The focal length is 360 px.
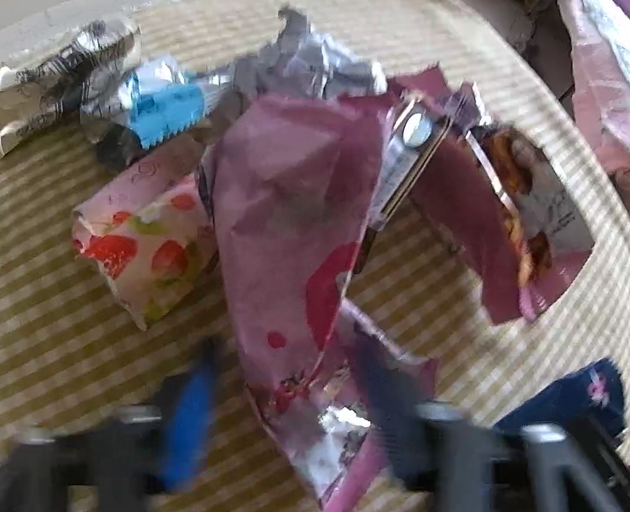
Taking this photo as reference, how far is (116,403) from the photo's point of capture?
117 mm

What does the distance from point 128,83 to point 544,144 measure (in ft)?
0.961

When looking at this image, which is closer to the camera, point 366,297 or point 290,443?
point 290,443

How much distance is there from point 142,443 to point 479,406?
15.2 centimetres

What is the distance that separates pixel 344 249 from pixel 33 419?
0.140 meters

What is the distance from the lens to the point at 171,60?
12.0cm

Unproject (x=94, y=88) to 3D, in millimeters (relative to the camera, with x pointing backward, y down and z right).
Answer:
(-140, -83, -107)

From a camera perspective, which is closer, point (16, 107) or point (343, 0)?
point (16, 107)

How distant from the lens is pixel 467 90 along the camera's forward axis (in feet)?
0.553

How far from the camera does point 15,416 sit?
0.100m

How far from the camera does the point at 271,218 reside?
9.8cm

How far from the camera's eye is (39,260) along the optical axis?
0.126 m

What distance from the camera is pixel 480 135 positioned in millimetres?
155

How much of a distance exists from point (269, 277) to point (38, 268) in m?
0.110

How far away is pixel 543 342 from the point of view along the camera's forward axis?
6.97 inches

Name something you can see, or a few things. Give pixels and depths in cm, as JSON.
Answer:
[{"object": "strawberry-printed pack", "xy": [145, 248], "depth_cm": 10.7}, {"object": "long pink foil wrapper", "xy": [292, 248], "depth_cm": 9.9}]

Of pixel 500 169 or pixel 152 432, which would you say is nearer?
pixel 152 432

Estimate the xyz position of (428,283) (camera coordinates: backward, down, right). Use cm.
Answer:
(-17.0, 1.3, 5.5)
